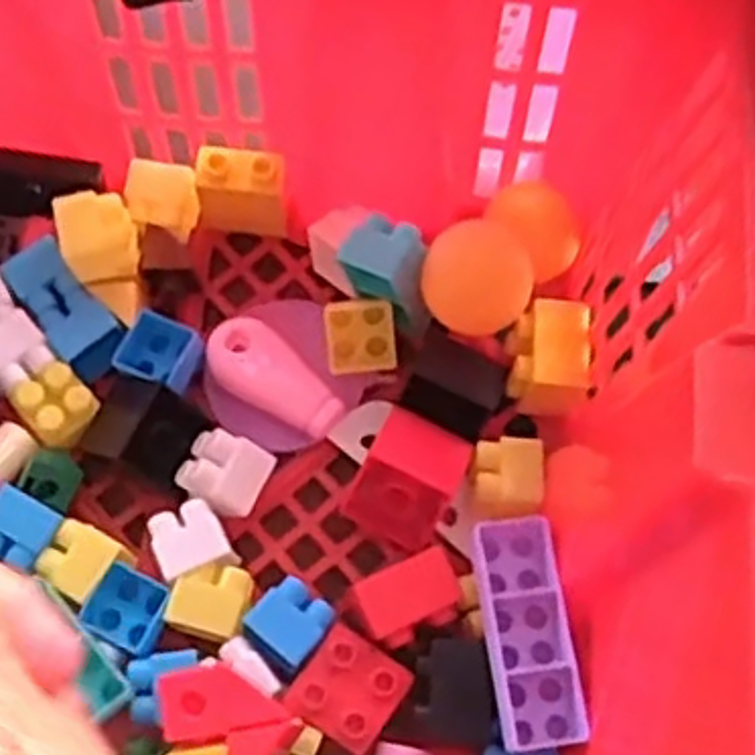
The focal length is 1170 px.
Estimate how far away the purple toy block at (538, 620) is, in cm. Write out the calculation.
Opposite edges: (508, 519), (548, 750)
Real size ≈ 7.4 cm
Size in the image = √((548 - 508)² + (750 - 519)²) = 234 px
Depth = focal length × real size / size in the image = 1170 × 7.4 / 234 = 37.0 cm
